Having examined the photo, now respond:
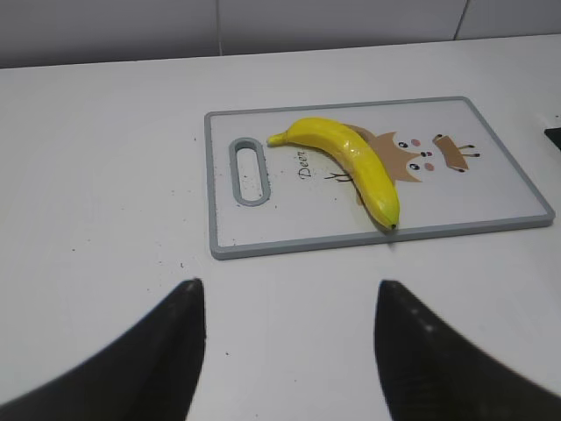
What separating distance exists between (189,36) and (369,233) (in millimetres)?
433

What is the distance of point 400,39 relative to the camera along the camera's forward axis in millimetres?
711

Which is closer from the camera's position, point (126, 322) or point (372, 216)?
point (126, 322)

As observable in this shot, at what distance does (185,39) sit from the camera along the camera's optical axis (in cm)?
66.6

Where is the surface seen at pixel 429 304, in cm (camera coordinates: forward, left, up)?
(38.1, -13.1, -9.7)

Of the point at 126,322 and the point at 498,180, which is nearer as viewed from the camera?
the point at 126,322

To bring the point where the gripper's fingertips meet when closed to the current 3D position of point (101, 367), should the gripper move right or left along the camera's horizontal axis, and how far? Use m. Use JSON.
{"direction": "left", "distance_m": 0.033}

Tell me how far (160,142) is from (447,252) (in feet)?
1.109

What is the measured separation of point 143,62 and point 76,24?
10.5cm

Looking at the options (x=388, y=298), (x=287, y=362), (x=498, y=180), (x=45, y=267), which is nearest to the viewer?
(x=388, y=298)

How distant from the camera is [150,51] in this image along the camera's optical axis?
669mm

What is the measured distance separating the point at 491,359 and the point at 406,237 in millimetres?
357

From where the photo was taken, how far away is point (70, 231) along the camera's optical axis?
418 millimetres

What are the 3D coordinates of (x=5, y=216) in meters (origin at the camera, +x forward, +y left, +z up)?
(0.428, 0.271, -0.021)

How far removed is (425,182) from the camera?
0.476 meters

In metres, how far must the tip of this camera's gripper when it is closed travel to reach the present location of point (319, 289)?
0.273

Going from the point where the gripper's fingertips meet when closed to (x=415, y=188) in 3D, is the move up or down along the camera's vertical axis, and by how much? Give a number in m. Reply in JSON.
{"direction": "up", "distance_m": 0.039}

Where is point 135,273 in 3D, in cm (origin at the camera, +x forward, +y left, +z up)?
(39.0, 13.1, -7.1)

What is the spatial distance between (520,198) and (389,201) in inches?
6.35

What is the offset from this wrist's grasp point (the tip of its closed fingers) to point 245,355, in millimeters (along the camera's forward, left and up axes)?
(223, 30, -96)

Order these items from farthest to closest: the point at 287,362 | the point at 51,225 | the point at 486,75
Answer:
the point at 486,75, the point at 51,225, the point at 287,362

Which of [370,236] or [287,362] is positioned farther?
[370,236]

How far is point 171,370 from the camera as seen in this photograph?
3.54 inches

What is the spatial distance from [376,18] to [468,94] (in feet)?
0.630

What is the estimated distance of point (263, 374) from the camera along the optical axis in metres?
0.334

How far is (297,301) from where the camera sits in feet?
1.238

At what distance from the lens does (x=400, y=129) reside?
1.760ft
